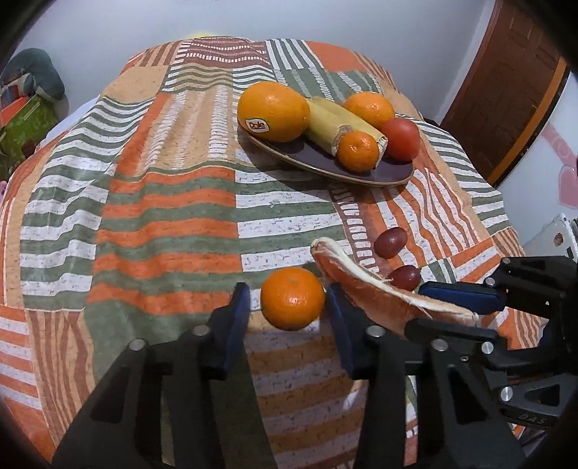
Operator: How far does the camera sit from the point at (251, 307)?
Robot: The point at (251, 307) is at a depth of 11.9 centimetres.
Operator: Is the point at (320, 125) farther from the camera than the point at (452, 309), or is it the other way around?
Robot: Between the point at (452, 309) and the point at (320, 125), the one that lies farther from the camera is the point at (320, 125).
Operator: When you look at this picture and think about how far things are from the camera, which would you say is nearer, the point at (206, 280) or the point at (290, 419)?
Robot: In this photo, of the point at (206, 280) and the point at (290, 419), the one closer to the camera is the point at (290, 419).
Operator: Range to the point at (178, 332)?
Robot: The point at (178, 332) appears at a camera distance of 10.1 centimetres.
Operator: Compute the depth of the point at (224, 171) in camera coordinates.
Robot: From the viewpoint of this photo, the point at (224, 171) is 16.5 centimetres away.
